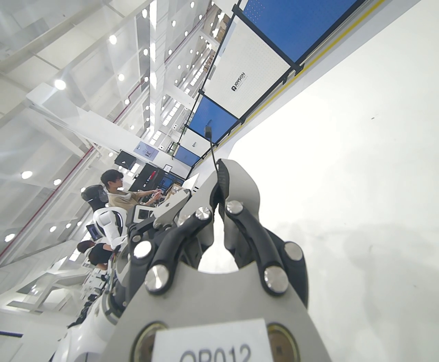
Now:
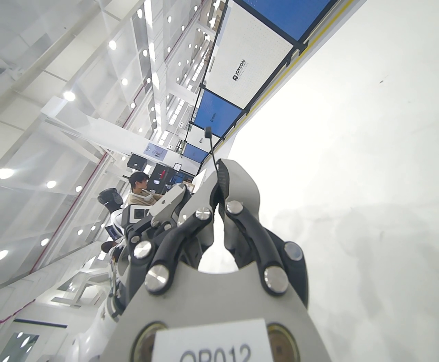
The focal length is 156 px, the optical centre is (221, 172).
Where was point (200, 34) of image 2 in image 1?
[202, 42]
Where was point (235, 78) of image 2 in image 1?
[234, 88]
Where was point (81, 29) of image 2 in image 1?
[81, 19]
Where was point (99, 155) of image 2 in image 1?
[84, 149]
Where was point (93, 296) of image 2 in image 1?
[59, 301]
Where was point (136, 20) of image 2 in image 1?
[140, 19]
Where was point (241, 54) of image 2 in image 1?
[242, 67]
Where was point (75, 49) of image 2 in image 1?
[72, 38]
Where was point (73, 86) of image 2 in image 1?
[65, 74]
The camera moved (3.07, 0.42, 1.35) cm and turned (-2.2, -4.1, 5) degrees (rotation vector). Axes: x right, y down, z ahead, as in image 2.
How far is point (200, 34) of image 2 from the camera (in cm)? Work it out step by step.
In image 1: (202, 42)
Lens distortion: small
With the camera's turn undone = (202, 42) rotated by (2.2, 4.1, -5) degrees = (201, 34)
Shift in x = 201 - 200 = 1 px, too small to triangulate
Depth ≈ 597.1 cm
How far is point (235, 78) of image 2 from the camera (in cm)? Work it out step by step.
In image 1: (234, 88)
Lens distortion: small
With the camera's turn undone = (234, 88) rotated by (2.2, 4.1, -5) degrees = (238, 78)
Shift in x = 238 - 235 = 3 px, too small to triangulate
Depth ≈ 257.6 cm
